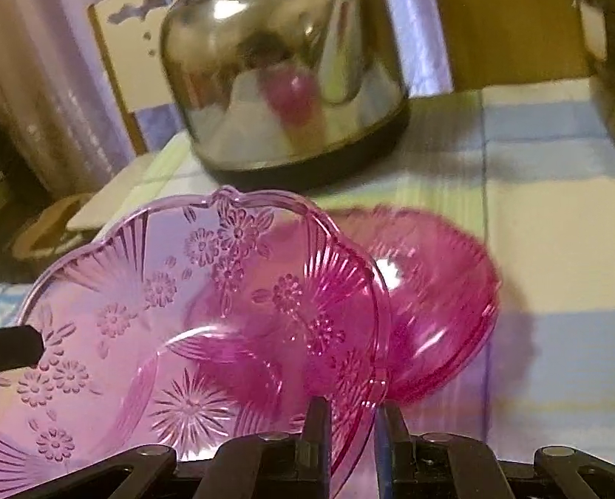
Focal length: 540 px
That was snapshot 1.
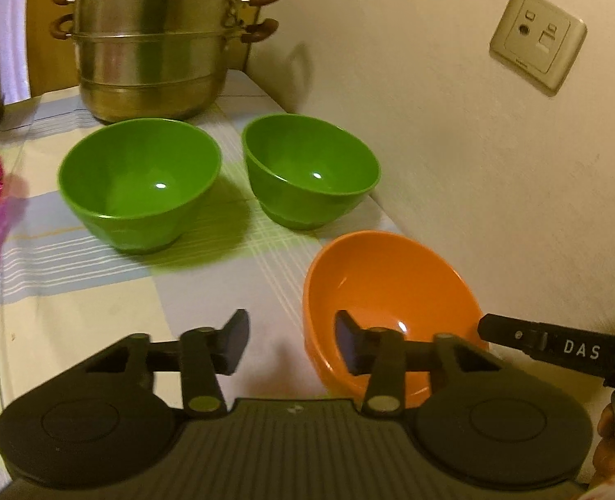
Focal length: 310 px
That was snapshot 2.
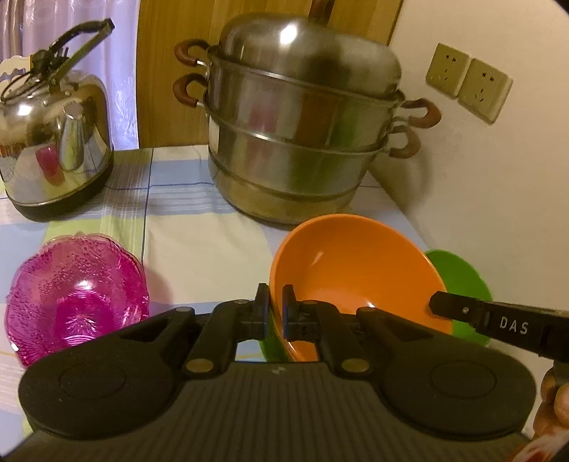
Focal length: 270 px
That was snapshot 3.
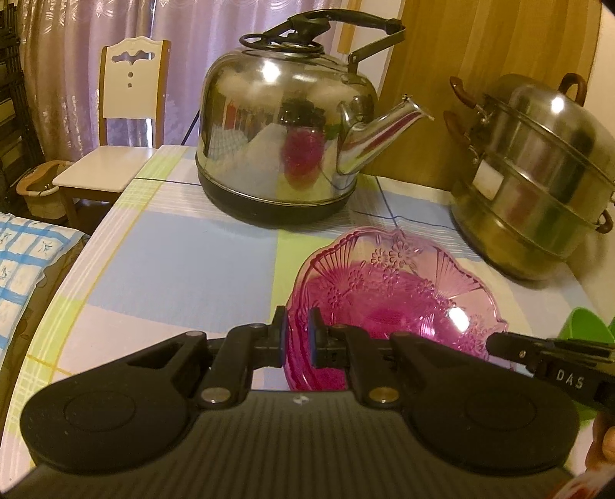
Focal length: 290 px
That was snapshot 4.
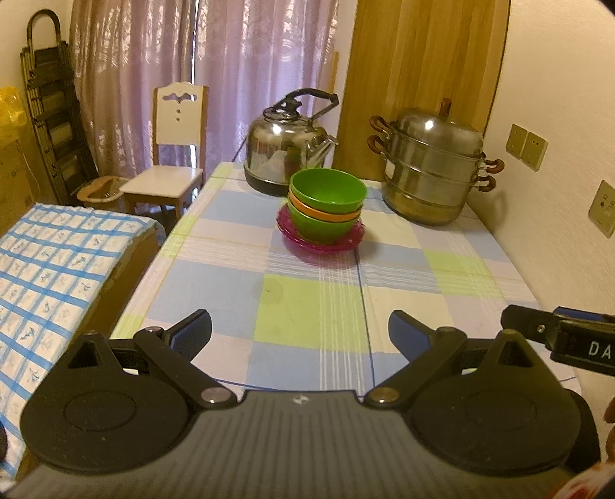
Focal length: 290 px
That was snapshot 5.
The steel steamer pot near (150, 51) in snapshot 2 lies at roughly 27.5 cm from the camera.
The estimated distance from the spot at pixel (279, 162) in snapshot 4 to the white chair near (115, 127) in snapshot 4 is 130.2 cm.
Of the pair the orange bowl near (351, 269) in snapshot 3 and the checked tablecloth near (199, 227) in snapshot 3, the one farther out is the checked tablecloth.
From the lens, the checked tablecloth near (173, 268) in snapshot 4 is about 25.6 cm away.
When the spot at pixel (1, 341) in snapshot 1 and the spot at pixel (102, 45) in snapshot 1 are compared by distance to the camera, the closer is the spot at pixel (1, 341) in snapshot 1.
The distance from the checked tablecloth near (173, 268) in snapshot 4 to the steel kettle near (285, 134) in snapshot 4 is 16.8 cm.
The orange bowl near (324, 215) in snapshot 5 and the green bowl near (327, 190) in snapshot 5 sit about 11.7 cm from each other.
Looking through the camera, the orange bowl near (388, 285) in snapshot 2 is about 23.9 cm away.
